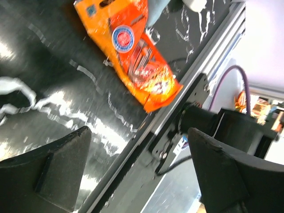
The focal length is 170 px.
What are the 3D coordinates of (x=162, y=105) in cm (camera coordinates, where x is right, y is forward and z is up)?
(2.9, 26.1, 0.4)

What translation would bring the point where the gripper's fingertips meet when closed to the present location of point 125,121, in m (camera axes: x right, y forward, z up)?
(-0.024, 0.101, 0.000)

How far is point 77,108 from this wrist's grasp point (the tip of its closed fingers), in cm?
8.4

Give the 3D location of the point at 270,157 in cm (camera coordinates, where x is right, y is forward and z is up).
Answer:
(18.8, 25.3, -7.3)

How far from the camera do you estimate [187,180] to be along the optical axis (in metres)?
0.503

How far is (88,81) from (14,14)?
0.270 feet

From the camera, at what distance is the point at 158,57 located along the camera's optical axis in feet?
0.721

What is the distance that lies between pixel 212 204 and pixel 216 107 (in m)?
0.422

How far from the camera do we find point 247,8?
41.5 centimetres

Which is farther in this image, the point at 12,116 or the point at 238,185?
the point at 12,116

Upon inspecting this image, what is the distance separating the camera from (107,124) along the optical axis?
22.9 centimetres

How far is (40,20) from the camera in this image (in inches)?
5.58

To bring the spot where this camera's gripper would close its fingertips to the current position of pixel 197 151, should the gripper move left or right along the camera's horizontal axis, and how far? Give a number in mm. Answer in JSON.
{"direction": "right", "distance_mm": 42}

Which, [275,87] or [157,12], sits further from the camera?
[275,87]

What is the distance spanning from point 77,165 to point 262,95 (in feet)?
2.099

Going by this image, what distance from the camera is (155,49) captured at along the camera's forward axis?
0.218 meters

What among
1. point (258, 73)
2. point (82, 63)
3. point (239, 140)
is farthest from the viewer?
point (258, 73)

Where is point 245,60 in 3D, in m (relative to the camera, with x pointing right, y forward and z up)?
(0.318, 0.529, 0.148)

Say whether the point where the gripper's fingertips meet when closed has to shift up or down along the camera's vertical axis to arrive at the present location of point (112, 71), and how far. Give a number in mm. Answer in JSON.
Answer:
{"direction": "up", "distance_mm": 63}

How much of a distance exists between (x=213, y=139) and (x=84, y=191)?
0.660ft

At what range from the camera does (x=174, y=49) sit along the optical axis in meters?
0.278

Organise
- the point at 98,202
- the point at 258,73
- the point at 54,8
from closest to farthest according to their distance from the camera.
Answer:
the point at 54,8
the point at 98,202
the point at 258,73

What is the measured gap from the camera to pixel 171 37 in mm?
265

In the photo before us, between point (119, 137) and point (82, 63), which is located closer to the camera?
point (82, 63)

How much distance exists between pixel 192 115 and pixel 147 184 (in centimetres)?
16.3

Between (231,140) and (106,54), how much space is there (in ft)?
0.690

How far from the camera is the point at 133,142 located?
0.305 metres
